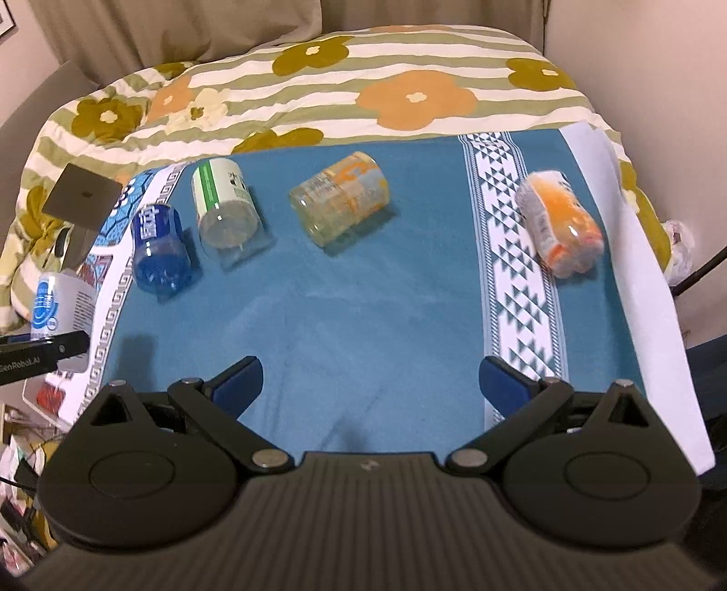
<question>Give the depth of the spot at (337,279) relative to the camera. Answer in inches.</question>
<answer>Approximately 11.9 in</answer>
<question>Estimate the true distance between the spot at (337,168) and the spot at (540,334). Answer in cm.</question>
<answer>Approximately 22.5 cm</answer>
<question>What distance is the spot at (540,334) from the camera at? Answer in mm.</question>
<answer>Approximately 250 mm</answer>
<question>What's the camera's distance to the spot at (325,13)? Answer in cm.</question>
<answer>Approximately 105.8 cm</answer>
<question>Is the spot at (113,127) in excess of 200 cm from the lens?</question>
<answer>No</answer>
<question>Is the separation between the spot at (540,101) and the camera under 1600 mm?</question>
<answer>Yes</answer>
